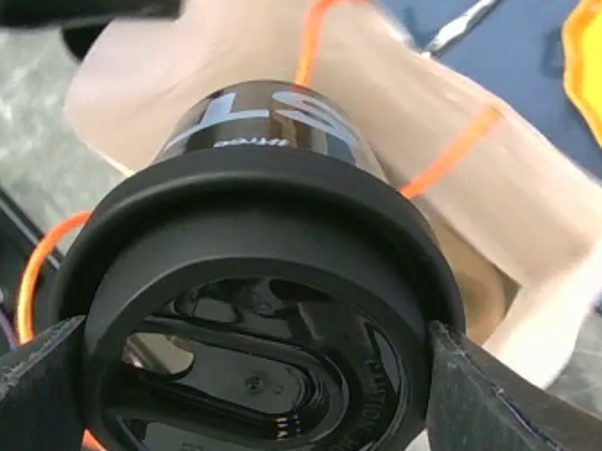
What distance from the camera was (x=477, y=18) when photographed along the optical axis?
561 mm

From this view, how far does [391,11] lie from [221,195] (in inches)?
19.07

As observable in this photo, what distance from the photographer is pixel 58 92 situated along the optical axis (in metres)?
0.637

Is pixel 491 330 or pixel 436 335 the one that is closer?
pixel 436 335

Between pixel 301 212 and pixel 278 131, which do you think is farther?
pixel 278 131

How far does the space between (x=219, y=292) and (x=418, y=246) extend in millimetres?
38

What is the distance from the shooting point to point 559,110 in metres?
0.534

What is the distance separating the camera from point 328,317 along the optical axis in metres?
0.131

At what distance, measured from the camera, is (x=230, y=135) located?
15.4 cm

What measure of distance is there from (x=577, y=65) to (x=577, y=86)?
0.017 m

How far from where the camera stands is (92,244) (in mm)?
134

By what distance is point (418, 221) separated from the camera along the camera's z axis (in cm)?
13.6

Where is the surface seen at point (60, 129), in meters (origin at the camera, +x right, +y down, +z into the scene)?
(-0.216, -0.086, 0.628)

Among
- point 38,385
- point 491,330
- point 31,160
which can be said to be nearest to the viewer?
point 38,385

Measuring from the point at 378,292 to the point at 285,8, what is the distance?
23.7cm

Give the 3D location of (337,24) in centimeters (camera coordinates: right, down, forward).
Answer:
(1.7, -9.1, 32.4)

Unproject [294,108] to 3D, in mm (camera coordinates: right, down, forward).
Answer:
(-2, -29, 175)

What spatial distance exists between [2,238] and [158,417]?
1.718 ft

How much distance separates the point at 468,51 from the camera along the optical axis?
0.558 metres

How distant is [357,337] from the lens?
13.3cm

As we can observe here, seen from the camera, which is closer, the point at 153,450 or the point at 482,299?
the point at 153,450

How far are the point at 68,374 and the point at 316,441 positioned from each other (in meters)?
0.052

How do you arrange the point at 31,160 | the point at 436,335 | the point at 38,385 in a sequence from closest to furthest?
the point at 38,385 < the point at 436,335 < the point at 31,160
